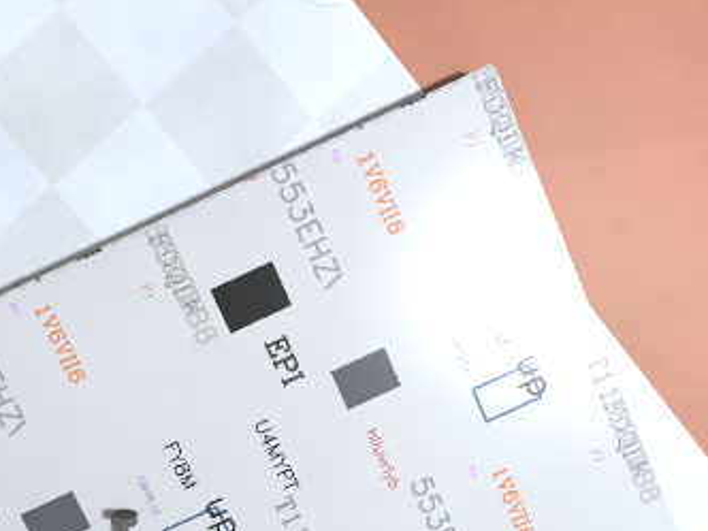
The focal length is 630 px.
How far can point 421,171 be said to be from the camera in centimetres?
18.0

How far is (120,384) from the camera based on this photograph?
0.162 m

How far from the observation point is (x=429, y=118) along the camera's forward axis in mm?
180

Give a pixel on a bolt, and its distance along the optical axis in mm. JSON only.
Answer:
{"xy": [124, 525], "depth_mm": 155}

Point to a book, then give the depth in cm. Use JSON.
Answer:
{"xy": [265, 457], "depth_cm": 17.1}

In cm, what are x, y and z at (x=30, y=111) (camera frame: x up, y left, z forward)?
(4.3, 8.9, 16.6)

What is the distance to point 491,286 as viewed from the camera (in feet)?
0.604

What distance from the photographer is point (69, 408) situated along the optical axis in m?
0.159

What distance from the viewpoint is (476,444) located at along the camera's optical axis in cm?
18.4

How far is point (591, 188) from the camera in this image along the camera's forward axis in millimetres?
202

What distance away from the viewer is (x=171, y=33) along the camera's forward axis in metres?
0.175
